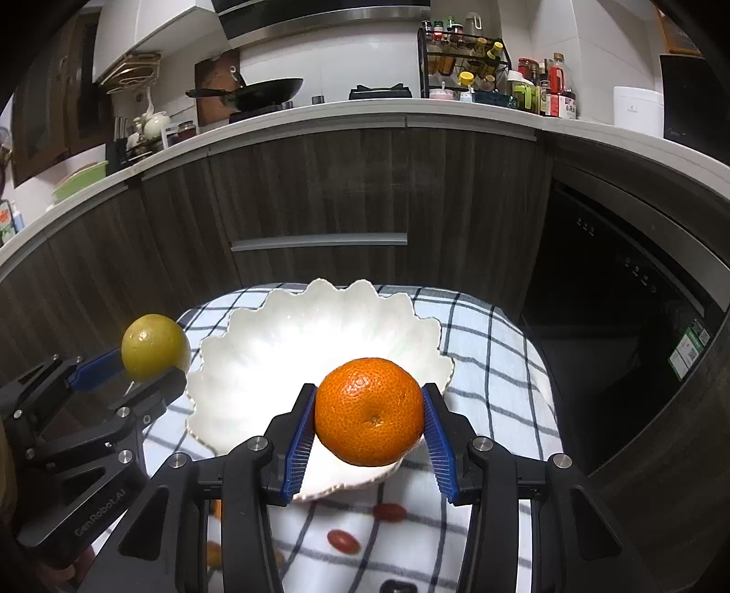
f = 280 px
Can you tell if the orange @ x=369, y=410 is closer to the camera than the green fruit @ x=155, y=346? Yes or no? yes
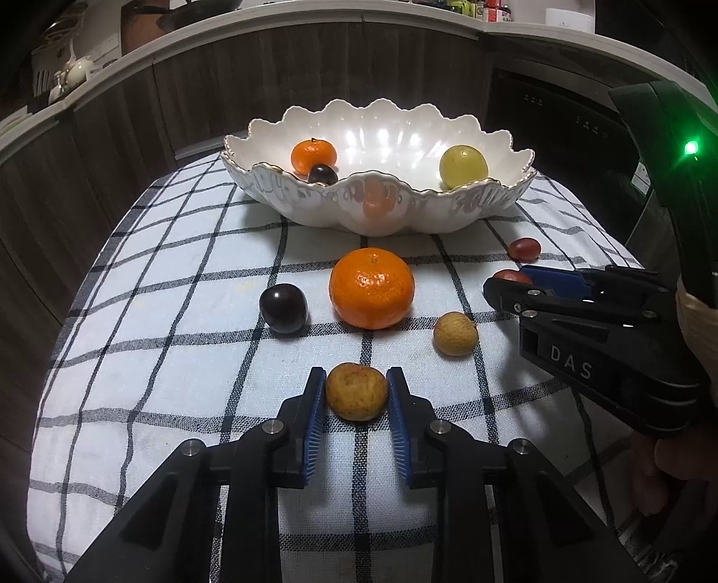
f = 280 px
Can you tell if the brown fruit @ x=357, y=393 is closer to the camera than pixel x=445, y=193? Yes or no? yes
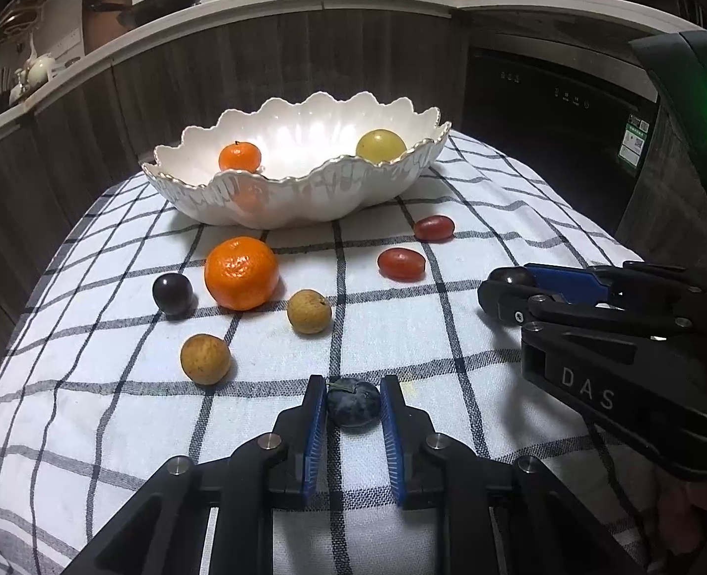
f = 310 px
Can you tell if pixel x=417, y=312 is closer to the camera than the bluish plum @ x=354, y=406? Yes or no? no
